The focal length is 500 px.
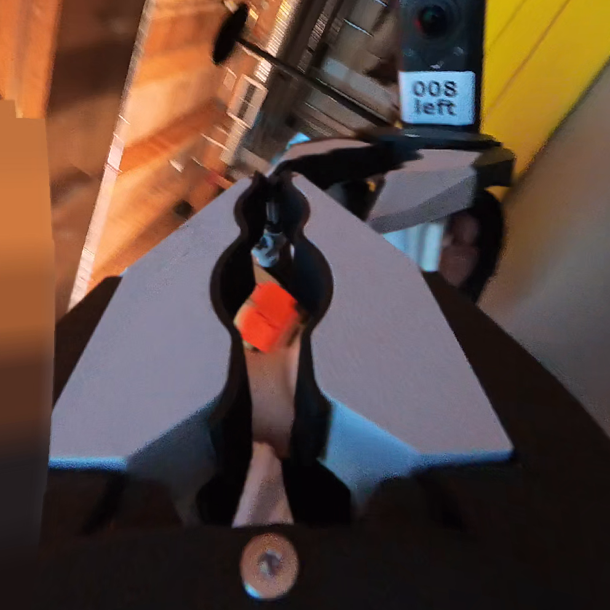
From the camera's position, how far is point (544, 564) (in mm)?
61

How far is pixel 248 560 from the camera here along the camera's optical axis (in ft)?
0.186

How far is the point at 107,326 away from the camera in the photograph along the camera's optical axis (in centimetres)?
8.4

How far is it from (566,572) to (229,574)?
3.6 centimetres

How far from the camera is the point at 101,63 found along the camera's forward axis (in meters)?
3.372

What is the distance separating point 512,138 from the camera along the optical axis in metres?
0.383

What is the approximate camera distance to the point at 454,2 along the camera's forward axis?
0.741ft

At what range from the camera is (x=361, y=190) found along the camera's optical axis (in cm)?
23.2

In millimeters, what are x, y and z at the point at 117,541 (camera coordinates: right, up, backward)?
(-20, -24, -56)

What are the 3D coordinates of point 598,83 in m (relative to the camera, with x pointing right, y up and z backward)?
(0.213, 0.165, -0.349)

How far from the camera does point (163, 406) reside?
7.3 centimetres

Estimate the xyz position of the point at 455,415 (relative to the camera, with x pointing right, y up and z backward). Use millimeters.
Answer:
(21, -14, -74)

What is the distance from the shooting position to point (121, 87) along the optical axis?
143.84 inches
